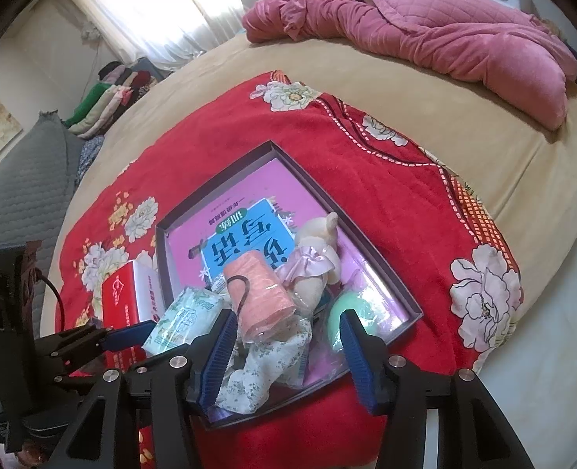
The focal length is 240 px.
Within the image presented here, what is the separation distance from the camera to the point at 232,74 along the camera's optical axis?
2.291 ft

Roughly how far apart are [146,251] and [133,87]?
75.26 inches

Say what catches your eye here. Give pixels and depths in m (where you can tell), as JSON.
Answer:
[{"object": "plush bear", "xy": [319, 242], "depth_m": 0.208}, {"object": "shallow dark-rimmed box", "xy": [373, 254], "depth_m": 0.209}, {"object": "pink quilt", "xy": [432, 35]}, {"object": "flowered cloth", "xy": [256, 367], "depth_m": 0.153}, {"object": "pink towel roll", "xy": [256, 297], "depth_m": 0.170}, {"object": "green-and-white tissue packet", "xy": [182, 320], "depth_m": 0.182}]

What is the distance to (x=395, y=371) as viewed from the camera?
0.213ft

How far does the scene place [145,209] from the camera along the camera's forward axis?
0.444 metres

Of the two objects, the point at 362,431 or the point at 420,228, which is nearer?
the point at 362,431

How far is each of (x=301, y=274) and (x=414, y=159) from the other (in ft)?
0.663

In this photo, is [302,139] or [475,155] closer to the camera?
[475,155]

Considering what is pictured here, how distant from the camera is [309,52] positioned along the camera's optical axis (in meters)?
0.596

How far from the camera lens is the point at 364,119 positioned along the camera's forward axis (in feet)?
1.042

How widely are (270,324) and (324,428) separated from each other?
121mm

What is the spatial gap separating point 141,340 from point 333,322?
17.0cm

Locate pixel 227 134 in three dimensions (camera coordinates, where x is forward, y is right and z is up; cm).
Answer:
(42.9, -11.8, 19.4)

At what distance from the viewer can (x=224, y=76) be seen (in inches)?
28.29

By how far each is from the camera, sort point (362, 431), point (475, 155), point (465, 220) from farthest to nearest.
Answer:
point (475, 155)
point (465, 220)
point (362, 431)

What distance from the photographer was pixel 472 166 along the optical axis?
0.770 feet

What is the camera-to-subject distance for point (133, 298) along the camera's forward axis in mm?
219

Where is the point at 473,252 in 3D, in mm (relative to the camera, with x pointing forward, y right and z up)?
(184, 180, -14)
